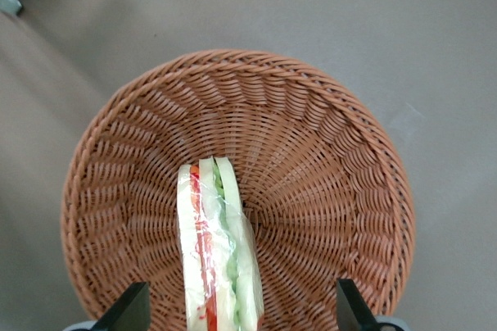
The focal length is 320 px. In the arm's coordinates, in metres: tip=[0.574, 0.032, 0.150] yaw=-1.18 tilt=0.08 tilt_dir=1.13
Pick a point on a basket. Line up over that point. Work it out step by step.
Basket: at (323, 183)
Going straight down, the gripper lands at: (258, 208)
Error right in the image ≈ 0.059 m
Error up in the image ≈ 0.023 m
Image right, in the arm's axes = (cos(yaw), sin(yaw)) = (cos(-1.18), sin(-1.18)) = (0.381, -0.925)
Image up, in the arm's axes = (-sin(yaw), cos(yaw)) = (0.925, 0.381)
Move = error right * image right + error up * image up = 0.059 * (0.381, -0.925) + 0.023 * (0.925, 0.381) = (0.044, -0.046) m
Target = tip + move = (0.574, 0.032) + (0.044, -0.046) = (0.618, -0.014) m
Length of the move = sqrt(0.044^2 + (-0.046)^2) = 0.064 m
Lined up before the move (within 0.02 m)? 0.064 >= 0.02, so no
